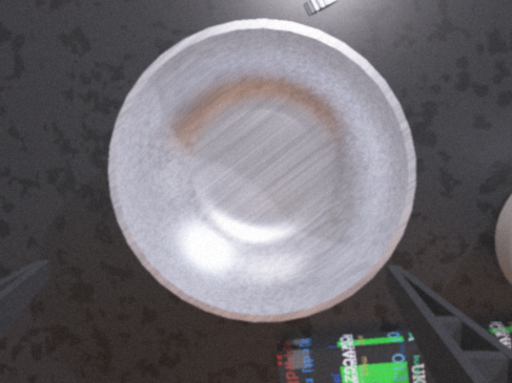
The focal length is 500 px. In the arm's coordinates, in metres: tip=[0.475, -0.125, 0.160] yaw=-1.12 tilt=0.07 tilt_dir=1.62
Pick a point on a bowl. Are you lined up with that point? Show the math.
Bowl: at (262, 170)
Going straight down, the gripper lands at: (249, 184)
Offset right in the image ≈ 0.005 m
Offset up in the image ≈ 0.006 m
Image right, in the arm's axes = (cos(yaw), sin(yaw)) = (cos(-1.12), sin(-1.12)) = (0.436, -0.900)
Image up, in the arm's axes = (-sin(yaw), cos(yaw)) = (0.900, 0.436)
Move = offset right · image right + offset up · image up = 0.005 · (0.436, -0.900) + 0.006 · (0.900, 0.436) = (0.008, -0.002) m
Goal = tip + move = (0.475, -0.125) + (0.008, -0.002) = (0.483, -0.127) m
Length of the move = √(0.008² + (-0.002)²) = 0.008 m
Lined up (within 0.02 m)? 0.008 < 0.02, so yes
